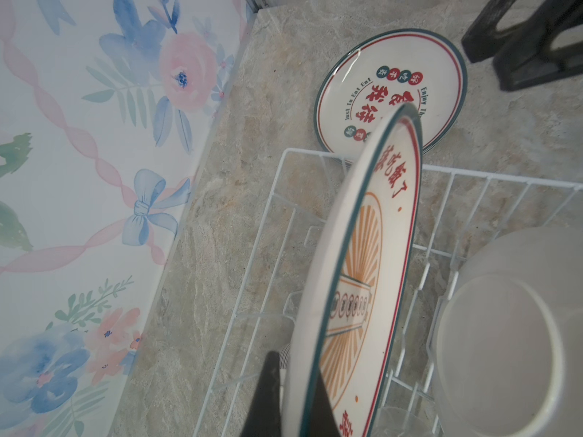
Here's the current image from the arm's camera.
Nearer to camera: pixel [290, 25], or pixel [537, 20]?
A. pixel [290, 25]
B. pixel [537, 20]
B.
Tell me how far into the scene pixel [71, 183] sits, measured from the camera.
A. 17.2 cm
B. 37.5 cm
B.
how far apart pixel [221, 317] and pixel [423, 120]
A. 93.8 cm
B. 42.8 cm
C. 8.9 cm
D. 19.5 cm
B.
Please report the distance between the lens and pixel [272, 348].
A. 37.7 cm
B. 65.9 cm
A.
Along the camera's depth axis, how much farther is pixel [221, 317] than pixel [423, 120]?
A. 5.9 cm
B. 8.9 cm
B.
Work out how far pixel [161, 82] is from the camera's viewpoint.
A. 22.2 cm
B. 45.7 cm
B.
